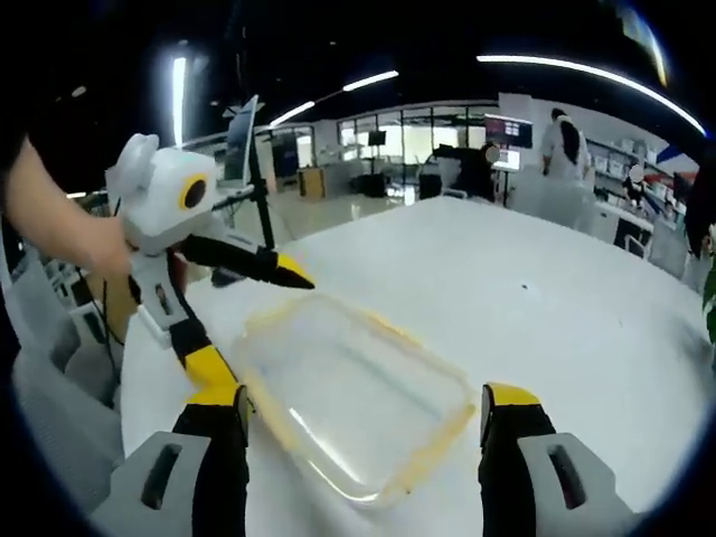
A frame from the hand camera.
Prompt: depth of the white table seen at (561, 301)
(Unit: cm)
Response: 28.9

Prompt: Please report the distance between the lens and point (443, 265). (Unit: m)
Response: 0.422

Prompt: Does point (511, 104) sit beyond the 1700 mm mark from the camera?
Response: Yes.

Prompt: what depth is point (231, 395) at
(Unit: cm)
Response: 8.2

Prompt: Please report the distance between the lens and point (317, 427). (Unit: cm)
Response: 17.6

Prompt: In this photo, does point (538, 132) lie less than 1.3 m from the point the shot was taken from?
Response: No.

